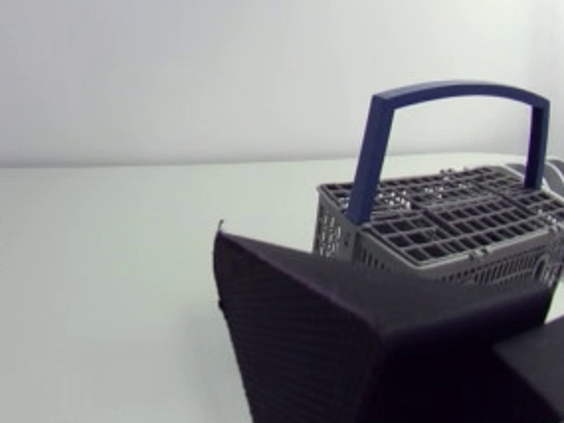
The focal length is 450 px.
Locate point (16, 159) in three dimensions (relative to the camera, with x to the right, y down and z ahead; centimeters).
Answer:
(-46.6, -8.4, 69.2)

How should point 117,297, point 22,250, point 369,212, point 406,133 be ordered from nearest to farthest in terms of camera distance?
point 369,212, point 117,297, point 22,250, point 406,133

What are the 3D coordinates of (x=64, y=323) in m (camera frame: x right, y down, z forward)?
(-0.180, 0.104, 0.350)

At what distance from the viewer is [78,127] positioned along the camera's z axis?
71.0 cm

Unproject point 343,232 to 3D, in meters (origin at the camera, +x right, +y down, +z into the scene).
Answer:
(0.046, 0.016, 0.334)

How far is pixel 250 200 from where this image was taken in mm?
661

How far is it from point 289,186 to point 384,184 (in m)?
0.355

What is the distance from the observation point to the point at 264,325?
8.1cm

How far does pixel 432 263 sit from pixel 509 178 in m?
0.216

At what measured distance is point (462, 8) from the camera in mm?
906

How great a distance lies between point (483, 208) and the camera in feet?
1.170

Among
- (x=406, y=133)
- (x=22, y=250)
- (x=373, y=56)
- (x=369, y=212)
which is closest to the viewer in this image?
(x=369, y=212)

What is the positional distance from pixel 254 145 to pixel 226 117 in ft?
0.256

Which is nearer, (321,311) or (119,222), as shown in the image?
(321,311)

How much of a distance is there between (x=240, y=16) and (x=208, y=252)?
44.6cm

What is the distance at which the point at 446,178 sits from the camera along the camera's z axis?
1.357 ft

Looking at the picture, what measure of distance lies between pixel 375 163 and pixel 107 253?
0.317 m

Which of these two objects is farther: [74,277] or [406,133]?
[406,133]

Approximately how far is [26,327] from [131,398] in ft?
0.402

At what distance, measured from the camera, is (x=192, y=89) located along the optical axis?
75.7cm

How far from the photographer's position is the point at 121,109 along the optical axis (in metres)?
0.725

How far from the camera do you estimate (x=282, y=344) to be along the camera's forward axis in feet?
0.241

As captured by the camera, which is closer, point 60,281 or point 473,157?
point 60,281
